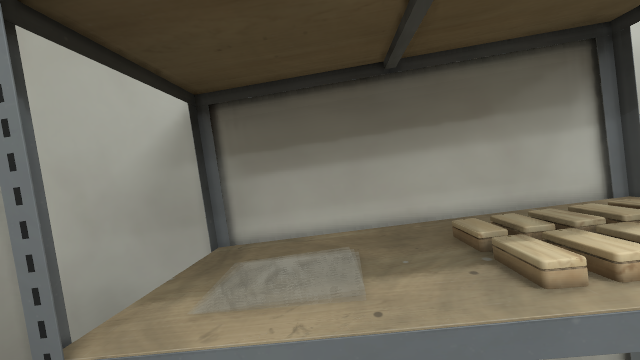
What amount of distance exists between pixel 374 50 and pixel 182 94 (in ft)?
1.630

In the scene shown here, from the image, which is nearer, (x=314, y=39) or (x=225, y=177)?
(x=314, y=39)

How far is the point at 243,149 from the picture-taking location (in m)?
0.687

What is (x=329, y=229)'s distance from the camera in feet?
2.224

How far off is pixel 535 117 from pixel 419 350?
69.7 cm

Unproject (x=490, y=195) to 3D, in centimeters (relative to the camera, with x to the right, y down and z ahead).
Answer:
(46.3, 4.2, 64.3)

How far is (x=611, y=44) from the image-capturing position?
592 millimetres

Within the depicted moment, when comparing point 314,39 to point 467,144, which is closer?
point 314,39

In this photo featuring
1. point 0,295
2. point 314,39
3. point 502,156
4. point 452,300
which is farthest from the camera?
point 0,295

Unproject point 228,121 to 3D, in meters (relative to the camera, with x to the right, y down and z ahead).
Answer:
(-0.265, -0.170, 0.686)

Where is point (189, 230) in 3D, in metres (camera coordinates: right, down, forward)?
(-0.390, 0.151, 0.708)

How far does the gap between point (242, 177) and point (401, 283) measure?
0.516 metres

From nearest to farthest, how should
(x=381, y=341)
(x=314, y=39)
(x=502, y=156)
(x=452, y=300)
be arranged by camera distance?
(x=381, y=341) < (x=452, y=300) < (x=314, y=39) < (x=502, y=156)

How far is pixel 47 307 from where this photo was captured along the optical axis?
10.44 inches

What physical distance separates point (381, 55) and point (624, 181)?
0.696 metres

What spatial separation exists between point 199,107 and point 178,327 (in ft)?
1.852

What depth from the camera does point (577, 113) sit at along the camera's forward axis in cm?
62.0

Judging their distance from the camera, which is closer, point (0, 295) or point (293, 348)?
point (293, 348)

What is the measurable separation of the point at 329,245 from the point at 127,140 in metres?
0.677

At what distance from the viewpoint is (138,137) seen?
708 mm

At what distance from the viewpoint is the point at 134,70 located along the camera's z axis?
469mm

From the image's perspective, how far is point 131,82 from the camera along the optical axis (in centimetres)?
70.3

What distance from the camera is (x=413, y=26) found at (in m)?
0.447
